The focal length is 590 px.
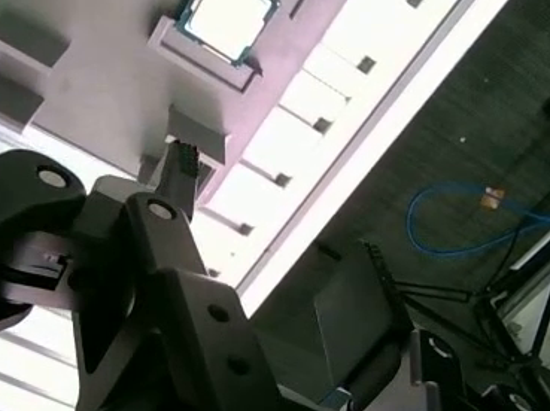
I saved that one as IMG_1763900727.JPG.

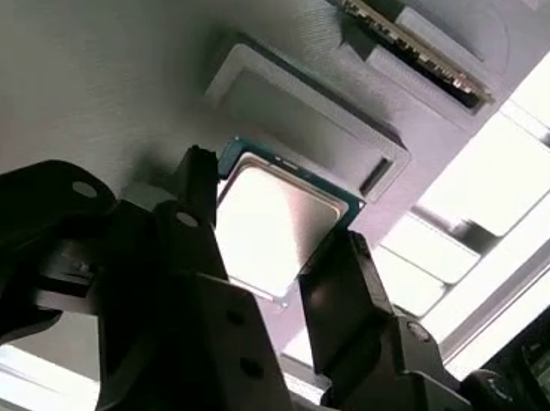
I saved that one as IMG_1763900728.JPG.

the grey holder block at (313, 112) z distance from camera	16 centimetres
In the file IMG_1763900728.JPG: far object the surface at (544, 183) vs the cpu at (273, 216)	The surface at (544, 183)
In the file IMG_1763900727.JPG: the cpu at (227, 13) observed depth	29 centimetres
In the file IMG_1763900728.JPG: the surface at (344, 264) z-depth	15 centimetres
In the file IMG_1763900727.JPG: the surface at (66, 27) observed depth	30 centimetres
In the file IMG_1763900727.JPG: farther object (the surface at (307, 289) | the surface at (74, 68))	The surface at (307, 289)
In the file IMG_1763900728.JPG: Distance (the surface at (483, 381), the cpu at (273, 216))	6 centimetres
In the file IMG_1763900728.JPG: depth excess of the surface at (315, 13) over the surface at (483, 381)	4 centimetres
